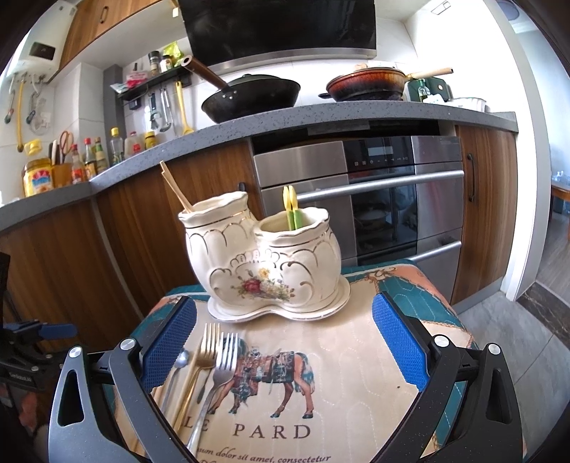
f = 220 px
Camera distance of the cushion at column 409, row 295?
Around 233 millimeters
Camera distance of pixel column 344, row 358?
Around 180 millimeters
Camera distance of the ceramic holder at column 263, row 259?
Around 216 millimeters
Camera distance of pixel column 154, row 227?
Around 480 millimeters
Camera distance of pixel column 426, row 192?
Around 492 millimeters
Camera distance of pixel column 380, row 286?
Around 265 millimeters
